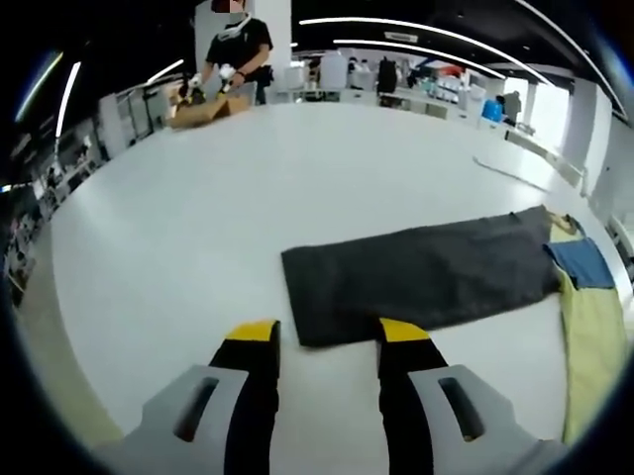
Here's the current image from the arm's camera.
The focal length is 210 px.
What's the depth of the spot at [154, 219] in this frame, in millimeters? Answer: Roughly 230 millimetres.
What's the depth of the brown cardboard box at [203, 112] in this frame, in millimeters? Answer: Roughly 672 millimetres.
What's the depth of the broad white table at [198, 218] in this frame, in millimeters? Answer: Roughly 226 millimetres.
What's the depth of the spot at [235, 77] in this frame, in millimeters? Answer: Roughly 731 millimetres.
